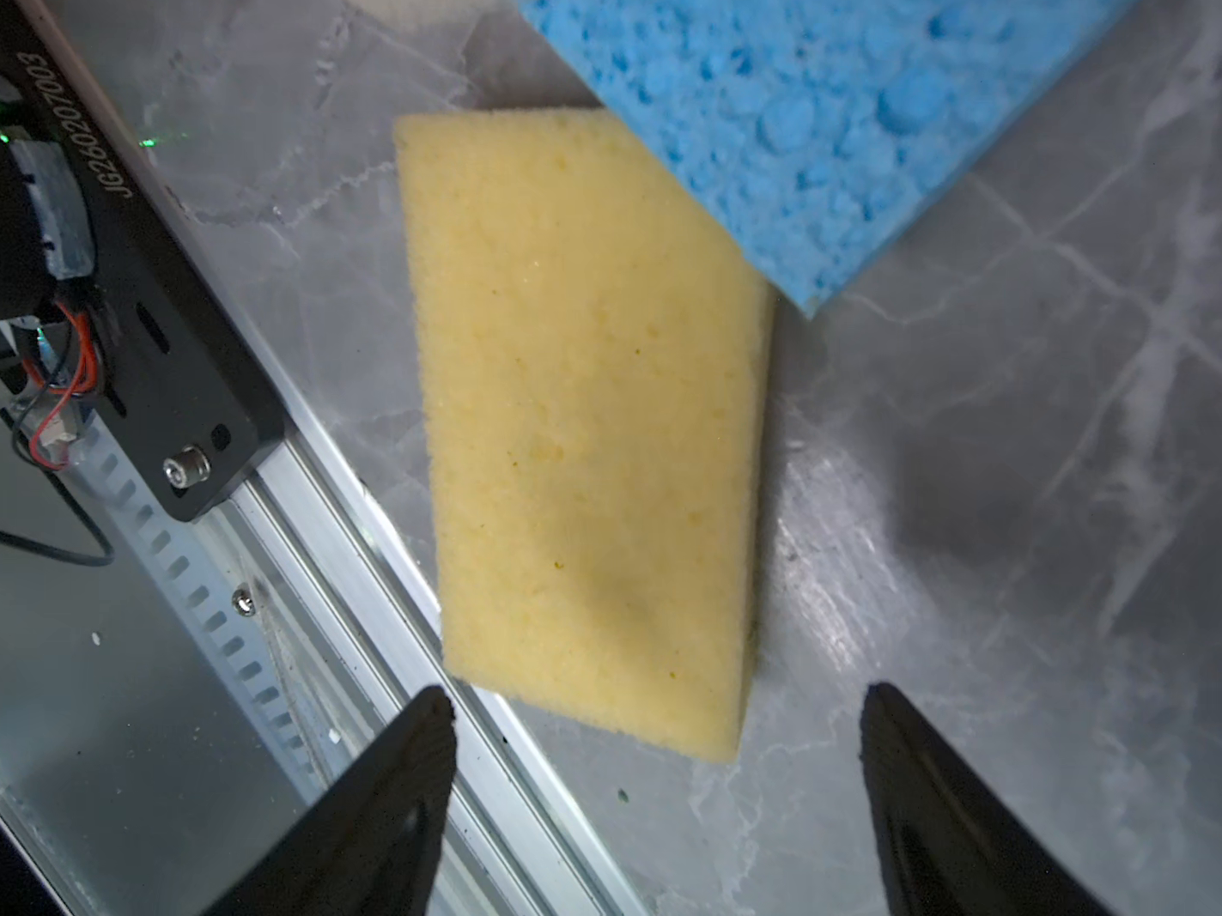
In 'the blue sponge @ (816, 66) is ___ the camera than the pale yellow sponge @ (592, 299)', which phrase, closer to or farther from, would make the sentence wrong? farther from
If the wrist camera were aimed at the blue sponge @ (816, 66), which way should it pan to aim at the pale yellow sponge @ (592, 299), right or left? left
If the screen darkens row by row starting at the top, which of the blue sponge @ (816, 66) or the pale yellow sponge @ (592, 299) goes dark first? the blue sponge
If the photo were rotated 90 degrees counterclockwise, would the blue sponge @ (816, 66) appear above or below the pale yellow sponge @ (592, 299)? above
In a depth image where larger numbers mean farther from the camera, which would have the larger value, the blue sponge @ (816, 66) or the pale yellow sponge @ (592, 299)? the pale yellow sponge
If a printer prints this photo starting from its bottom edge, which of the pale yellow sponge @ (592, 299) or the blue sponge @ (816, 66) gets printed first? the pale yellow sponge
